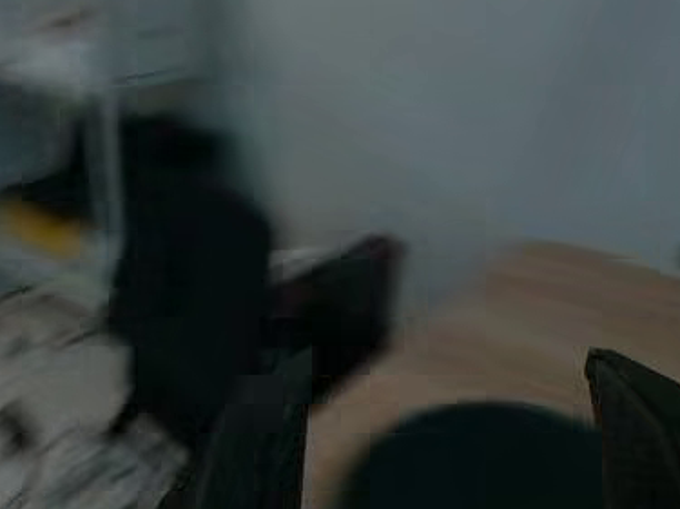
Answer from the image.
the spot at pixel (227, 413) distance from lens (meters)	0.086
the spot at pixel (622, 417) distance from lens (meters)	0.090
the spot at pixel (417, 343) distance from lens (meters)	0.347
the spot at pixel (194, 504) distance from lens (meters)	0.070
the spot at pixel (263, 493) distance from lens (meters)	0.072
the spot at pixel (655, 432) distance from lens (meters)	0.079
